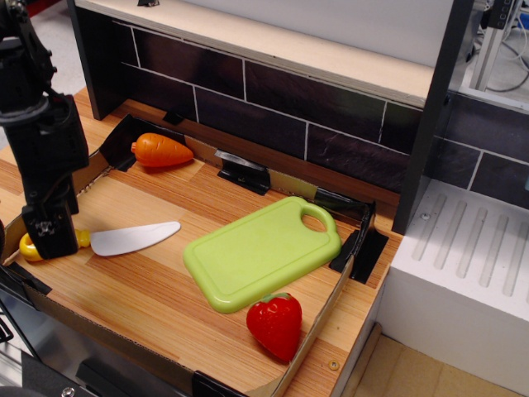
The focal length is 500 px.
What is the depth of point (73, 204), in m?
0.422
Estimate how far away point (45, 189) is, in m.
0.336
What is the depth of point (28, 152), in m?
0.345
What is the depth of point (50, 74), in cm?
35.0
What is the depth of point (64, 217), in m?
0.350
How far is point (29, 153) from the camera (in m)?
0.345
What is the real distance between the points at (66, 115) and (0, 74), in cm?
4.6
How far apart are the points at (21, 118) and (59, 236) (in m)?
0.090
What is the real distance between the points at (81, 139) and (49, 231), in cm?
6.7
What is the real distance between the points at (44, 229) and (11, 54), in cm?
11.6
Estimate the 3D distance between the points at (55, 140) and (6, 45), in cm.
7.0
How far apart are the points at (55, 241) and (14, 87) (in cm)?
11.3
